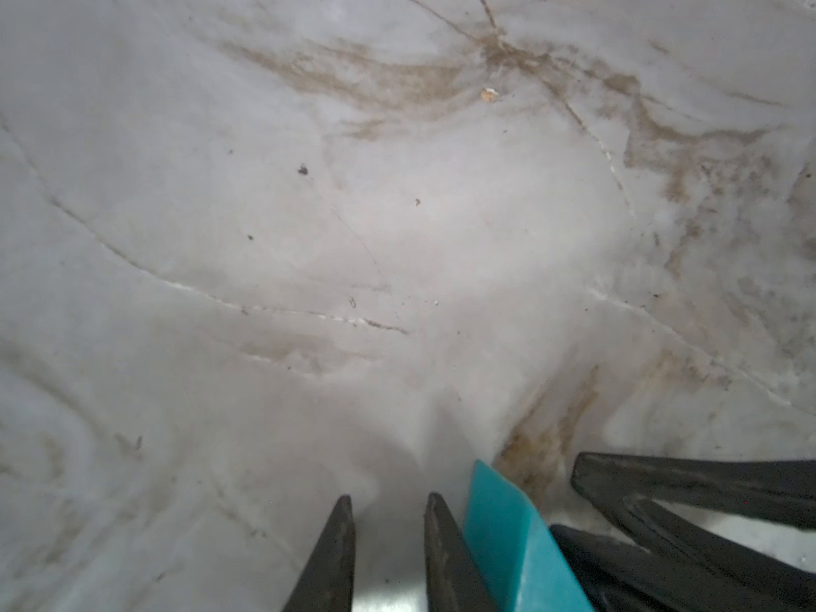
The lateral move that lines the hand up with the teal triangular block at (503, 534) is 0.027 m to the right.
